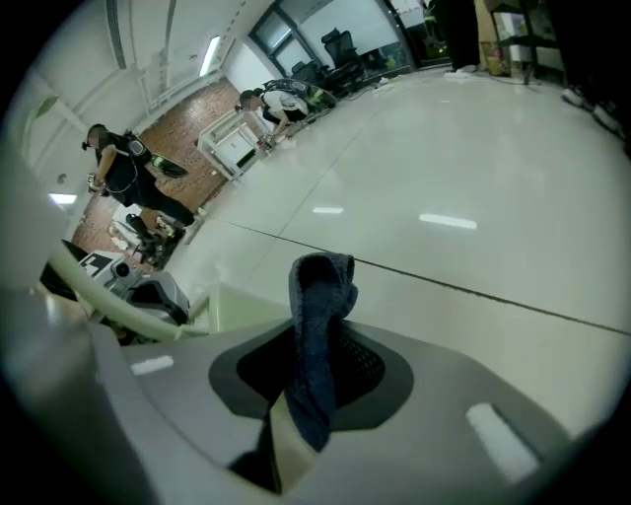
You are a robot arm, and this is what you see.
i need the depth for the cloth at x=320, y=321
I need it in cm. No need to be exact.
8
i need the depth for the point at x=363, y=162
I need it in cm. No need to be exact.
31
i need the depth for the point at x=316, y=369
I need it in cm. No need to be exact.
7
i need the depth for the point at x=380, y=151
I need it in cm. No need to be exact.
30
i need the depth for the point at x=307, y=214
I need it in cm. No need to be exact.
30
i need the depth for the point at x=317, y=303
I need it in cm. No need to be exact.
9
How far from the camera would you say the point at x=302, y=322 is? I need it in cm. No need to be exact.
8
